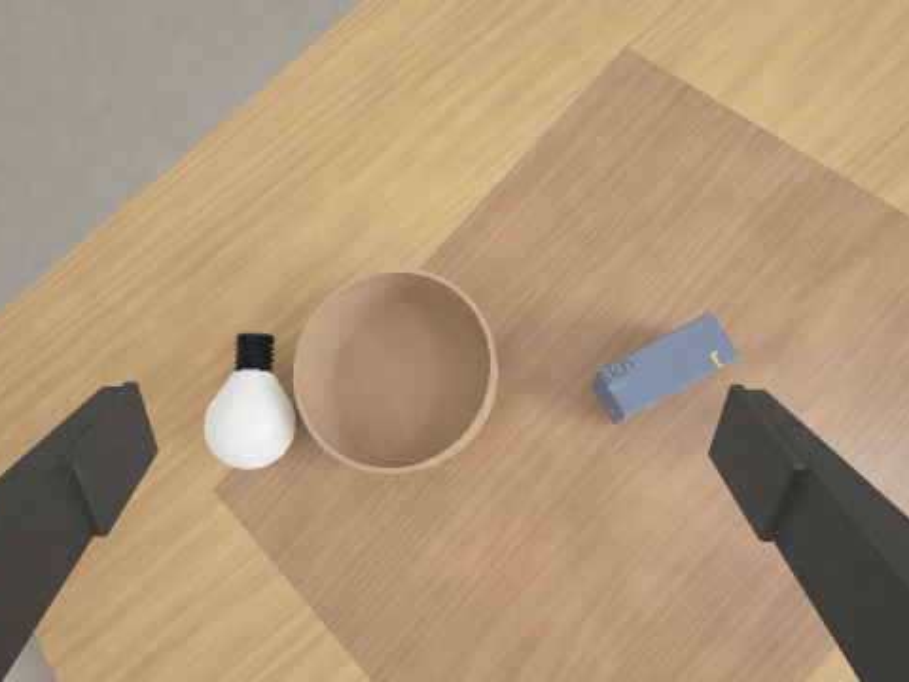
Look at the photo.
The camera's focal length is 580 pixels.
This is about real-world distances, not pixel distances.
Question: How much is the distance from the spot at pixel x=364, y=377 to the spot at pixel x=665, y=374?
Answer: roughly 7.5 in

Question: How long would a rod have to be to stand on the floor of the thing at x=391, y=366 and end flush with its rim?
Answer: roughly 1.8 in

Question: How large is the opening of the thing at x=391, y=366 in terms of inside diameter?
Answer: roughly 4.7 in

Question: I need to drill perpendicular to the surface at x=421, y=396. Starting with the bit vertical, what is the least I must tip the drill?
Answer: roughly 0°

